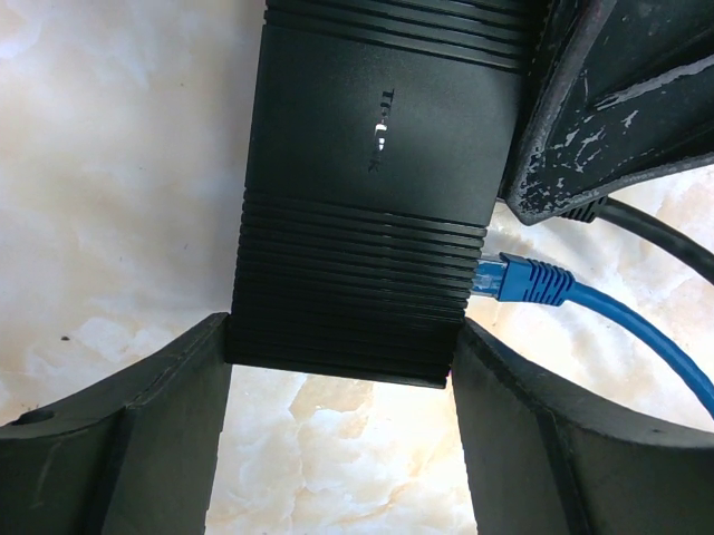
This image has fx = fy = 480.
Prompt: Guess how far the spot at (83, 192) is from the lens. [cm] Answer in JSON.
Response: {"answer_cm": 13.9}

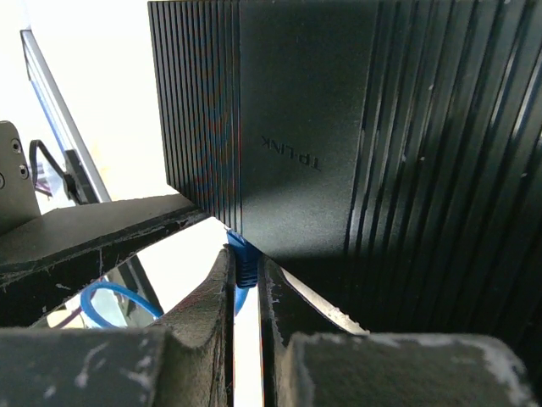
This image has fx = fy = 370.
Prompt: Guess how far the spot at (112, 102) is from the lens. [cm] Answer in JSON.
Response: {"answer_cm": 26.2}

